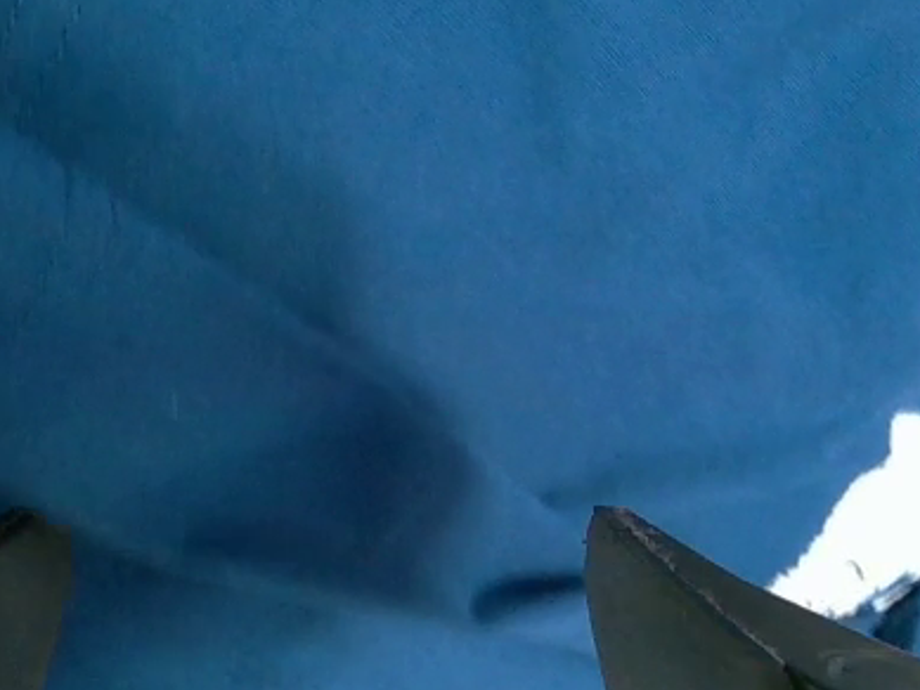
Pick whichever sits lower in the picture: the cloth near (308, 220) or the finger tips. the finger tips
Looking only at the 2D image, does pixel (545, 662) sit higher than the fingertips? no
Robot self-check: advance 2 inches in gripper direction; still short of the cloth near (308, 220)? no
